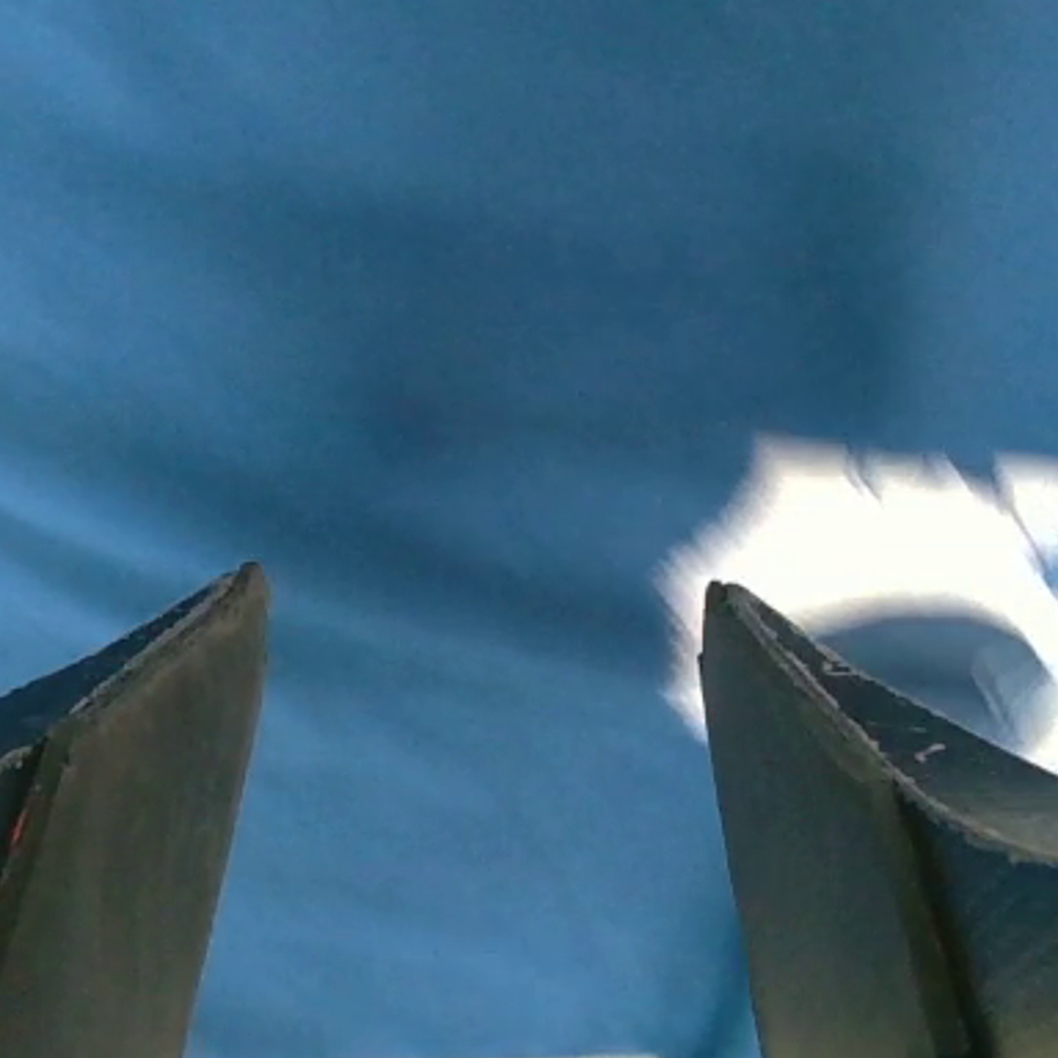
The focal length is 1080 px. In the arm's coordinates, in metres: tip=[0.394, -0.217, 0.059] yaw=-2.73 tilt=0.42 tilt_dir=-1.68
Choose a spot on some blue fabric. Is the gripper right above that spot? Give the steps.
Blue fabric: pixel (359, 202)
Spot straight below the gripper: (436, 446)
Offset right in the picture ≈ -0.010 m
Offset up in the picture ≈ 0.044 m
Picture right, in the arm's axes = (cos(yaw), sin(yaw)) = (cos(-2.73), sin(-2.73)) = (-0.916, -0.400)
Picture up, in the arm's axes = (-sin(yaw), cos(yaw)) = (0.400, -0.916)
Move = offset right * picture right + offset up * picture up = -0.010 * (-0.916, -0.400) + 0.044 * (0.400, -0.916) = (0.027, -0.036) m
New position = tip + move = (0.394, -0.217) + (0.027, -0.036) = (0.421, -0.253) m
Length of the move = sqrt(0.027^2 + (-0.036)^2) = 0.045 m
Lined up (within 0.02 m)? 0.045 >= 0.02, so no
